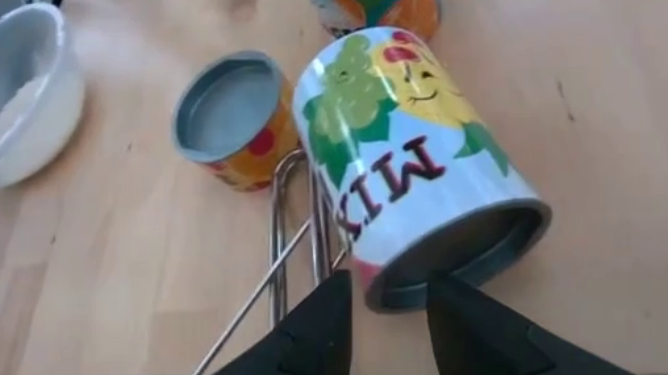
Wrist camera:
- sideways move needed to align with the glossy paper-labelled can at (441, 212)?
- right 1.2 cm
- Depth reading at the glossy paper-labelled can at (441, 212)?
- about 11.4 cm
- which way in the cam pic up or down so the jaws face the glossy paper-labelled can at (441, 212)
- up
